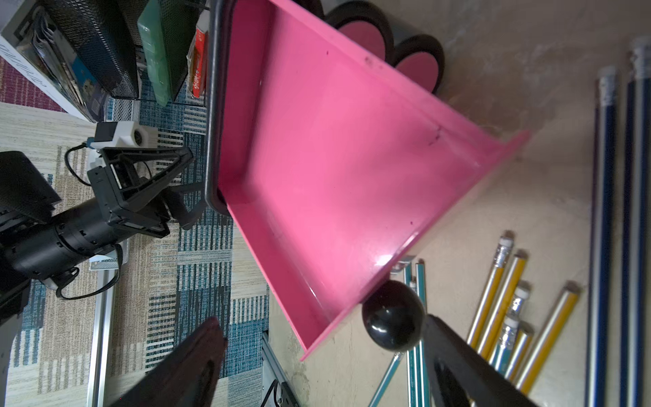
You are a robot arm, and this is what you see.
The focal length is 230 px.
L/R of the black knob near (392,317) w.r.t. gripper = Right.
the black knob near (392,317) camera range = 4 inches.
